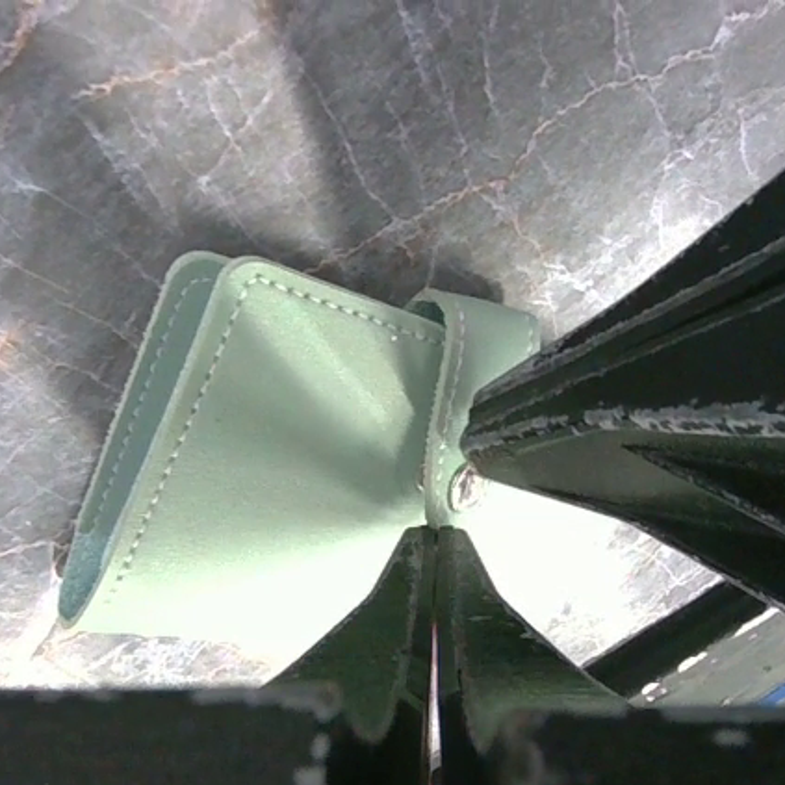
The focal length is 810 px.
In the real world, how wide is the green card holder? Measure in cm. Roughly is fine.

6 cm.

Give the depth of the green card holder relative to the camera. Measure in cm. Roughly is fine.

14 cm.

